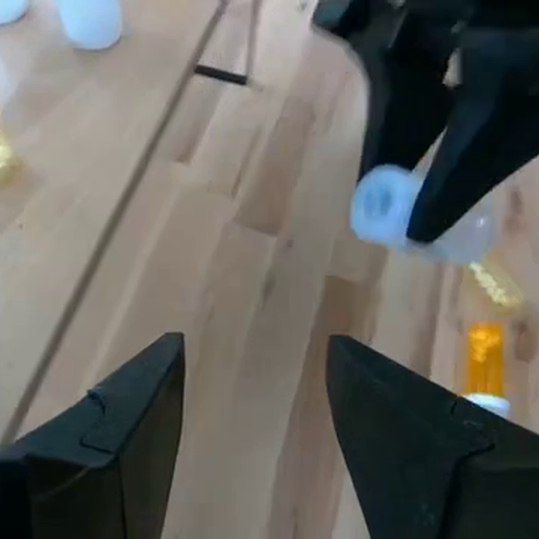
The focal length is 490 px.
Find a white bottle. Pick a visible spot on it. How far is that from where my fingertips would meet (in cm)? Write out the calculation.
Where the fingertips would meet: pixel (265, 358), depth ≈ 11.0 cm
White bottle: pixel (92, 29), depth ≈ 26.1 cm
Ahead = object depth − fingertip depth = 26.1 − 11.0 = 15.1 cm
Right of the fingertips ≈ -7.9 cm
Down from the fingertips ≈ -15.1 cm
Straight-line distance = √(ahead² + right² + down²) = √(15.1² + (-7.9)² + (-15.1)²) = 22.8 cm
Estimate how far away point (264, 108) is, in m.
0.451
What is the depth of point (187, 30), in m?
0.281
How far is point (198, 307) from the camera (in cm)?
36.4
